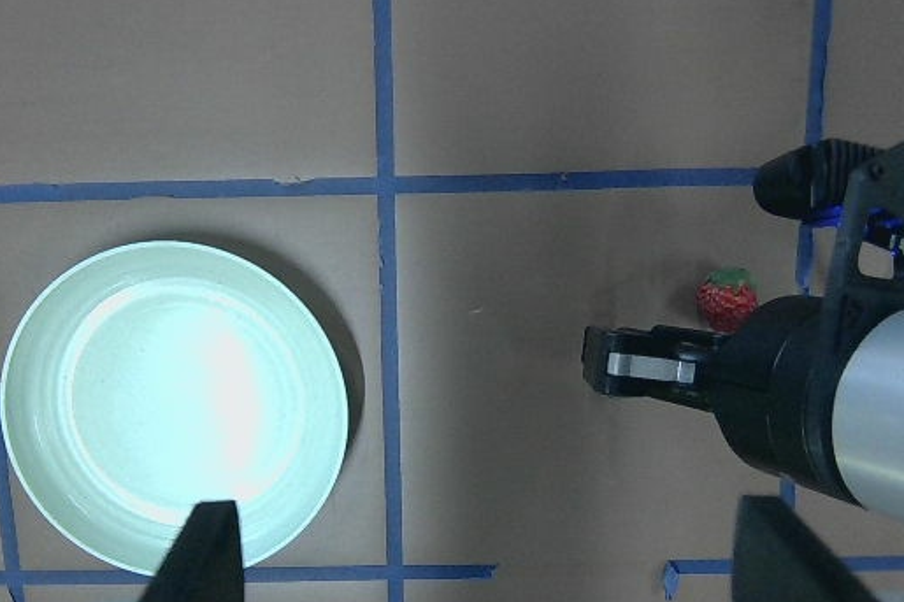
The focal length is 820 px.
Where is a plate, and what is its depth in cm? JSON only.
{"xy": [172, 379], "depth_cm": 47.8}
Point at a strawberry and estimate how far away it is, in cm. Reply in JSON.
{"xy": [725, 295], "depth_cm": 44.3}
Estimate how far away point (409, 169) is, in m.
0.458
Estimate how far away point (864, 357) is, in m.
0.258
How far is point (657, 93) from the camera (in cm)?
44.9
